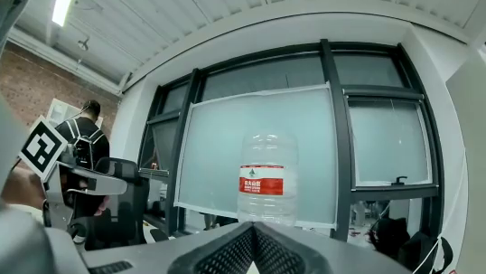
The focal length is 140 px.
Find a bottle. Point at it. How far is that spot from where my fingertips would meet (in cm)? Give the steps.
Where the fingertips would meet: at (247, 217), depth ~ 10.7 cm
Bottle: at (269, 158), depth ~ 45.3 cm
Forward = object depth - fingertip depth = 45.3 - 10.7 = 34.6 cm
Right of the fingertips ~ 5.2 cm
Down from the fingertips ~ -3.4 cm
Total distance = sqrt(forward**2 + right**2 + down**2) = sqrt(34.6**2 + 5.2**2 + (-3.4)**2) = 35.2 cm
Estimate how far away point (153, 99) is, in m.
1.815
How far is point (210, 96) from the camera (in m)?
1.573
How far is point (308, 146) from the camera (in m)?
1.033
